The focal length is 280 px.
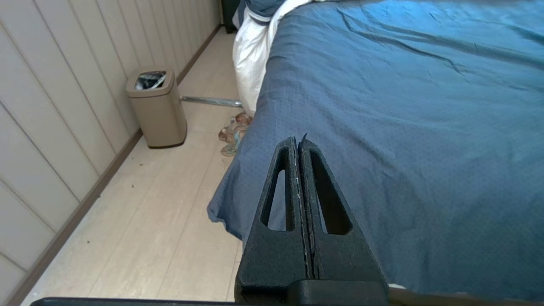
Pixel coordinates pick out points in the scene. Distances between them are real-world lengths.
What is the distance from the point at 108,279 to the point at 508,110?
1196 mm

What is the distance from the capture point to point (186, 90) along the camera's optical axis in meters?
1.68

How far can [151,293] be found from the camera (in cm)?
90.9

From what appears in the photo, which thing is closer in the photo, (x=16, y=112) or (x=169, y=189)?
(x=16, y=112)

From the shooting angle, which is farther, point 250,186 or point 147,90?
point 147,90

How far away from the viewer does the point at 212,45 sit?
2.05 meters

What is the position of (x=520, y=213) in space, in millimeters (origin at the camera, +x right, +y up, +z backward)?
(347, -78, -384)

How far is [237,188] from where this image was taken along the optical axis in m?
0.47

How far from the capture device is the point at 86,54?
100.1 cm

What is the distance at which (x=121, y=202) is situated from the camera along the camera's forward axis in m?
1.15

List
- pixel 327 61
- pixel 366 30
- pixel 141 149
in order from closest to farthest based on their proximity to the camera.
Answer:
pixel 327 61, pixel 366 30, pixel 141 149

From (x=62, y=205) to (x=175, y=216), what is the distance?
414 mm

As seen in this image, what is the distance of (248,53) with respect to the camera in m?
1.02

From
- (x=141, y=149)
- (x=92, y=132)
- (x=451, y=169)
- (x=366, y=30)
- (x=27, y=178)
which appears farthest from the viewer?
(x=141, y=149)

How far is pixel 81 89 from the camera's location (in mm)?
1010

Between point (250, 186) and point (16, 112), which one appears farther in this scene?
point (16, 112)

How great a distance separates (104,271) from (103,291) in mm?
73

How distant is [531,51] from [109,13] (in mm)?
1360

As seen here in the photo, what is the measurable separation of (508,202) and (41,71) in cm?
119.9

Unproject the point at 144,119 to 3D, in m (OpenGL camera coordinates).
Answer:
(-0.562, 0.169, -1.207)

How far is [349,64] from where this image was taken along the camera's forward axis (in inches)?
22.91

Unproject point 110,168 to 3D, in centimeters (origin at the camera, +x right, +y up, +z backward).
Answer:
(-72.1, -4.5, -122.3)

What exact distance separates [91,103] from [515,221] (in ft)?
4.21
